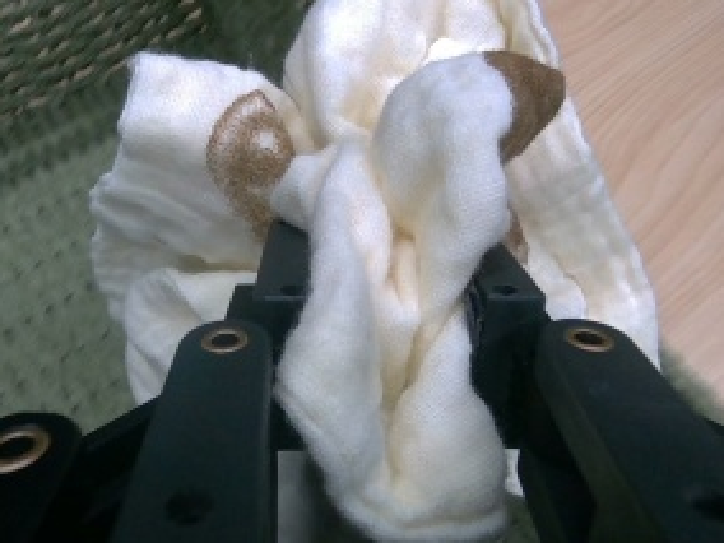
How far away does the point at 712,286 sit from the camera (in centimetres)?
29.6

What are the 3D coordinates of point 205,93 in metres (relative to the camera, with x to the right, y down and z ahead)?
(-0.033, -0.037, 0.113)

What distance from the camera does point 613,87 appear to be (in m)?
0.345

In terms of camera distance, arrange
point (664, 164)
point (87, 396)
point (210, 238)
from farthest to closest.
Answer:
1. point (664, 164)
2. point (87, 396)
3. point (210, 238)

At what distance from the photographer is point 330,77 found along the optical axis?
0.110m

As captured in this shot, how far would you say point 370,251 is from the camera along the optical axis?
0.299ft

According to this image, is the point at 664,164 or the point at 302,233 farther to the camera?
the point at 664,164

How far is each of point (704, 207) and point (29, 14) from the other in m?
0.369

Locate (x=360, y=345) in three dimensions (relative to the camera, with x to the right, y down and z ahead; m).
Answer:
(0.000, 0.011, 0.082)

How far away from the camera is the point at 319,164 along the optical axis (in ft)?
0.340

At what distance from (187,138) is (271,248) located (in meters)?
0.033

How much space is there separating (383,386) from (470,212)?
0.030m

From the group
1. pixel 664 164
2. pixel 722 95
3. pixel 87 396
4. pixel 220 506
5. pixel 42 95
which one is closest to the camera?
pixel 220 506

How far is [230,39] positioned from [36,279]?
0.163 metres

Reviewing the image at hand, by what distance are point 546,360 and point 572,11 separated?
0.366 meters

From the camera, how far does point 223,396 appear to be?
0.065 meters

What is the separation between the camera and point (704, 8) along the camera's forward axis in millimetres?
381

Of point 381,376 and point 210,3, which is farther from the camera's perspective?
point 210,3

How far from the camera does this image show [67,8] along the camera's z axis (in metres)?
0.267

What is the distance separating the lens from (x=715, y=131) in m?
0.338

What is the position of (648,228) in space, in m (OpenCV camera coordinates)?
(0.155, -0.024, 0.307)

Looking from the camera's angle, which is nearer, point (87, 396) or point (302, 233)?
point (302, 233)
